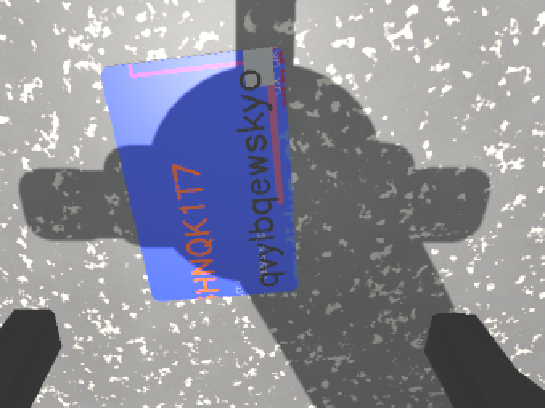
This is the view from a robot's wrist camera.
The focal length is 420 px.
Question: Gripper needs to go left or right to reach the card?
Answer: Left.

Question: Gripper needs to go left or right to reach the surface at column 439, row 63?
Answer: Right.

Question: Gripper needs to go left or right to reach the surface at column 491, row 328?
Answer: Right.

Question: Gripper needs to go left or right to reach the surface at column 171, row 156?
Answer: Left.

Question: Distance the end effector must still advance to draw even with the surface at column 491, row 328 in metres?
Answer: 0.051 m.

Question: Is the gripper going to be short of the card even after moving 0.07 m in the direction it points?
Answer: No.

